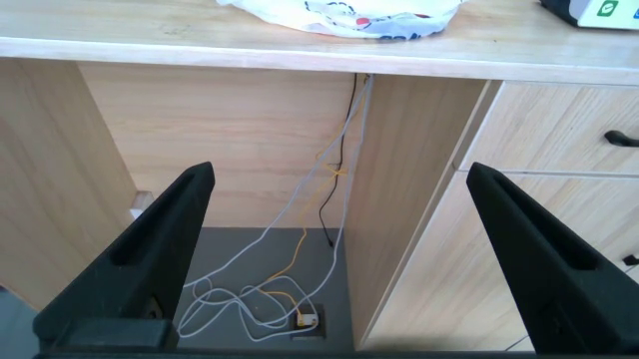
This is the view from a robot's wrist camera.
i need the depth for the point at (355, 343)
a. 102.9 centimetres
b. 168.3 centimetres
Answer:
a
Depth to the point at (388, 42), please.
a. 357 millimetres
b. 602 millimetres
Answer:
a
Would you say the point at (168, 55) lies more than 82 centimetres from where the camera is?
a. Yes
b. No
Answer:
b
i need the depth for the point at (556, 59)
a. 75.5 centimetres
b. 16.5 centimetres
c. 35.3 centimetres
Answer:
c
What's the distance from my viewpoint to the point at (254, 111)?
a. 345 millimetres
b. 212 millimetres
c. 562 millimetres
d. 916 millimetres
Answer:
d
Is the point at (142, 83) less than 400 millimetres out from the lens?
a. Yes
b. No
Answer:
b
